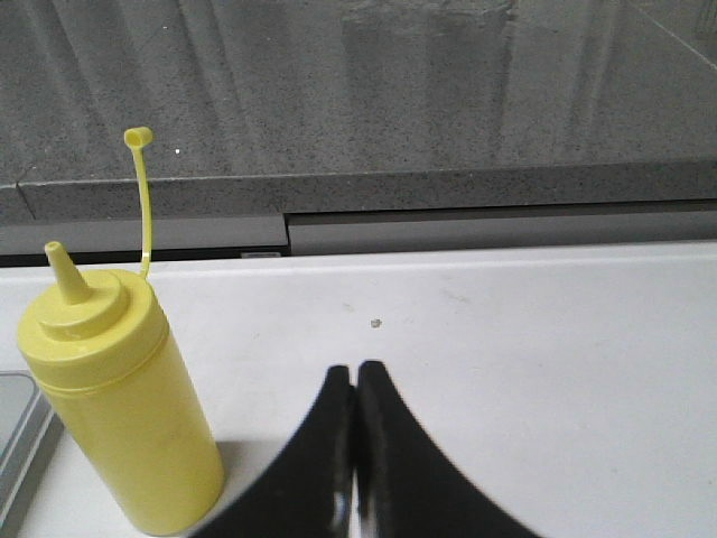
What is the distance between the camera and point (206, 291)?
0.503 metres

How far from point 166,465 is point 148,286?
0.327 feet

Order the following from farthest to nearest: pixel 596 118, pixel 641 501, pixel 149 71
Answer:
pixel 149 71, pixel 596 118, pixel 641 501

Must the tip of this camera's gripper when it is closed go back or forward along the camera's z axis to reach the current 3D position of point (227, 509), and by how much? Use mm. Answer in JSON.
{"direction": "back", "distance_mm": 50}

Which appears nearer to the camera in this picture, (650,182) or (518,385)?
(518,385)

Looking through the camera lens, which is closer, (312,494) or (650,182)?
(312,494)

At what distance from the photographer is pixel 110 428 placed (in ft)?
0.852

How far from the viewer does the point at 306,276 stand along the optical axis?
514 mm

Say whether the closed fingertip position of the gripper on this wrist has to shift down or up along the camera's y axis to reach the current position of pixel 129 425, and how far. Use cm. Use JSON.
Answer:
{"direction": "down", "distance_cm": 4.8}

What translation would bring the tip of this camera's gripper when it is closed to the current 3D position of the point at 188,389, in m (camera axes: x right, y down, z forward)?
(-0.091, 0.039, 0.178)

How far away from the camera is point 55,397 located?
0.246 meters

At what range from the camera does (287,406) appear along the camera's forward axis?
15.82 inches

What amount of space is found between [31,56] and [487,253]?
2.159ft

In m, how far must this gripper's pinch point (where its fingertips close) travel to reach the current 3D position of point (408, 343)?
0.331

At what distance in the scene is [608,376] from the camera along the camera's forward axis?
0.408 meters

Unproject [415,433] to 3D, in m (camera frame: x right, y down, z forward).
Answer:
(0.009, 0.027, 0.085)

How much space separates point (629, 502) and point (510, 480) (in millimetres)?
69

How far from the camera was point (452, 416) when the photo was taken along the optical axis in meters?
0.389

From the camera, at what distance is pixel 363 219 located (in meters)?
0.527

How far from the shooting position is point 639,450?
0.361m

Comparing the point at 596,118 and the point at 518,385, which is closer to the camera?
the point at 518,385

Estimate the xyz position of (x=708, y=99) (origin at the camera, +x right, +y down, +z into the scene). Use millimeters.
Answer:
(345, -153, 543)

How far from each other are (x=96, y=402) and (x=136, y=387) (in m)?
0.017

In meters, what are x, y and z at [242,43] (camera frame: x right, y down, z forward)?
(-0.152, -0.287, 0.748)

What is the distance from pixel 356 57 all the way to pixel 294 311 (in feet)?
1.187

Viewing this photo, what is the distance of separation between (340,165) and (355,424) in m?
0.404

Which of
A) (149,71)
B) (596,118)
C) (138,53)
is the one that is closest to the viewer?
(596,118)
